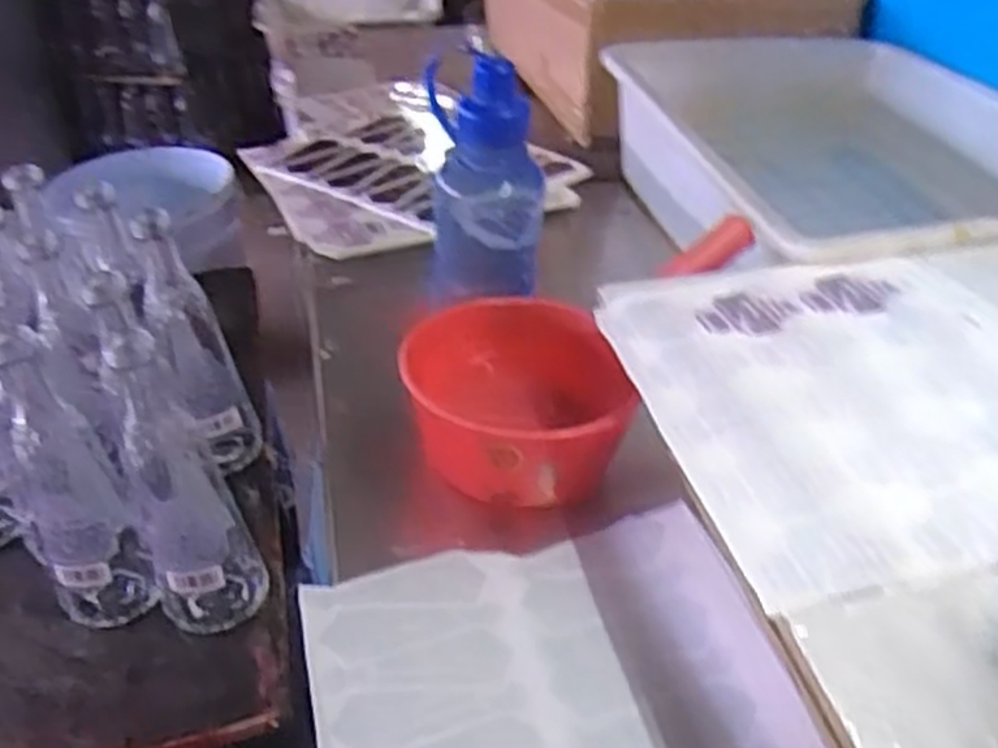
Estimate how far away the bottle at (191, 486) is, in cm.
60.4
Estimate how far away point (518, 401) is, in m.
0.658
